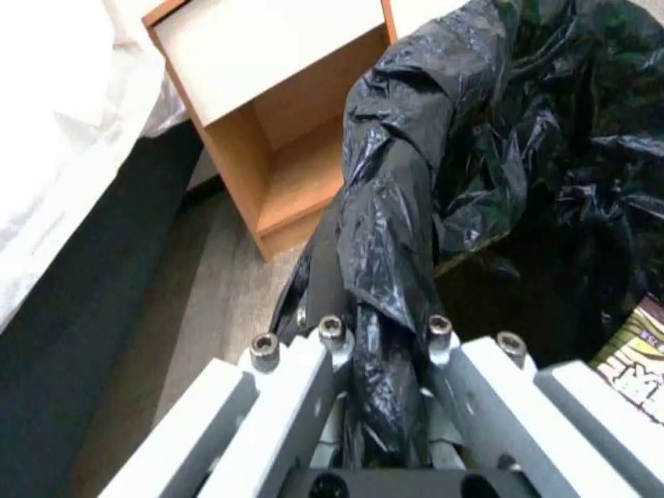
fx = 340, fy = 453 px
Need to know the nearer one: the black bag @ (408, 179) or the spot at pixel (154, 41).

The black bag @ (408, 179)

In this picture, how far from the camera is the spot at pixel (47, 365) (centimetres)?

Approx. 38.2 centimetres

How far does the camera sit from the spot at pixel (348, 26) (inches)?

Approx. 22.3 inches

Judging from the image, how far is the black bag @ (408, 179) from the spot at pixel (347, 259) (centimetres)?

Approx. 3.2 centimetres

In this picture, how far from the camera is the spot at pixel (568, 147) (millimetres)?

Approx. 190 millimetres

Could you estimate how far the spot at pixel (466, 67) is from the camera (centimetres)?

Approx. 13.7 centimetres

